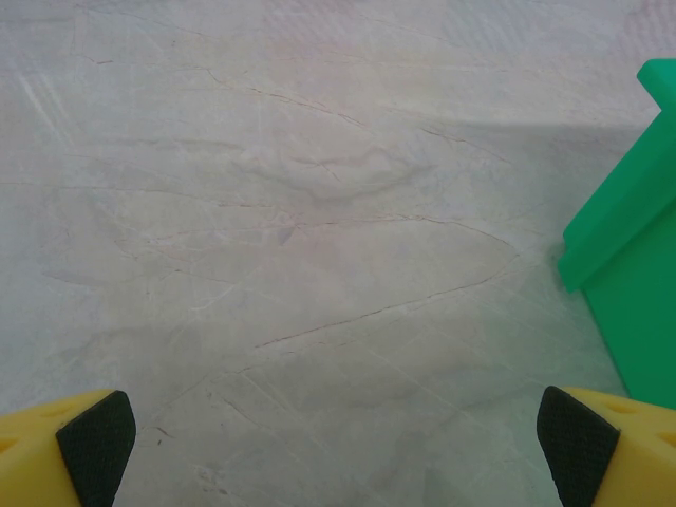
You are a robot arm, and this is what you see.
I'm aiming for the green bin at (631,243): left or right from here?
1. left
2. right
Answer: 2
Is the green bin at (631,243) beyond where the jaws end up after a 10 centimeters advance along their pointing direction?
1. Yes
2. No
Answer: 2
